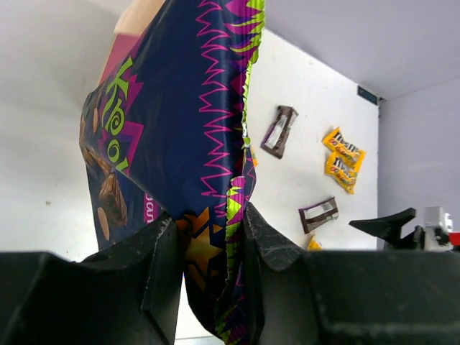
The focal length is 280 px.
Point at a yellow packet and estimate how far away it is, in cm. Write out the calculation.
Pixel: (352, 154)
Edges: (329, 133), (361, 163)
Span in pixels = √((361 − 329)² + (163 − 133)²) = 44 px
Actual span ≈ 12.5 cm
Depth = focal length × actual span ÷ span in pixels = 280 × 12.5 ÷ 44 = 79.5 cm
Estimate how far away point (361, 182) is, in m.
0.83
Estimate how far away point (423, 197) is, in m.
0.81
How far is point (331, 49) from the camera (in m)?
0.75
